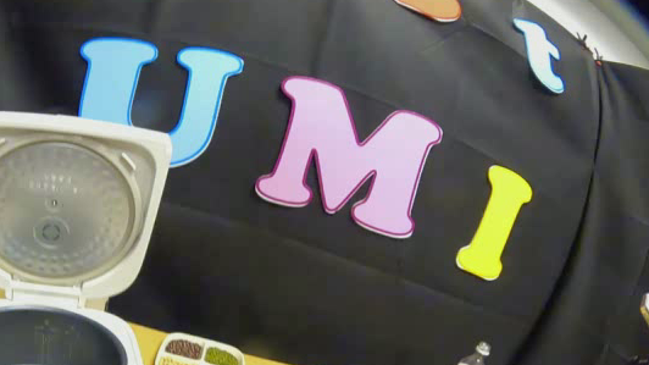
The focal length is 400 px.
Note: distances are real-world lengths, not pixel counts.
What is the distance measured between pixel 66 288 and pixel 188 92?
0.521m

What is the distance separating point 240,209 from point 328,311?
31.5cm

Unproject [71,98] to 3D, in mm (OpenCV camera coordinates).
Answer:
(-499, -240, 698)

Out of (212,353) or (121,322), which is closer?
(121,322)

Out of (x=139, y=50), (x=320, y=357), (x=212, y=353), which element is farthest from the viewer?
(x=320, y=357)

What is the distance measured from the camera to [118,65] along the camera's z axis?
0.721 meters

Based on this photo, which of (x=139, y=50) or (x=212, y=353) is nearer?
(x=212, y=353)

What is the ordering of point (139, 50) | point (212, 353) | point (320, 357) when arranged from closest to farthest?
1. point (212, 353)
2. point (139, 50)
3. point (320, 357)

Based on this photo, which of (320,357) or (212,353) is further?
(320,357)

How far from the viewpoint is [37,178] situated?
34.6 centimetres

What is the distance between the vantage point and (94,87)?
70.9 cm

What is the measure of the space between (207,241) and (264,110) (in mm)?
328

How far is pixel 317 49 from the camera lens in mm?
813

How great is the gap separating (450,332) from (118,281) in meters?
0.812

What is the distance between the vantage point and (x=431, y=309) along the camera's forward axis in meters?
0.885

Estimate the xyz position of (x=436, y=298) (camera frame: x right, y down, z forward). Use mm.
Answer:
(285, 281, 887)

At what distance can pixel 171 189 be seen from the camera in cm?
73.8

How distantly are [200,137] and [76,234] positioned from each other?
0.415 metres

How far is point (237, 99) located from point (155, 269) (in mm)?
437

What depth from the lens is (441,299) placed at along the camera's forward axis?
891mm

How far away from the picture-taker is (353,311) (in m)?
0.831

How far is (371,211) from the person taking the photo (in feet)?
2.749

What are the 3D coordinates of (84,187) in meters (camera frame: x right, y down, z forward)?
(-0.260, -0.005, 0.376)
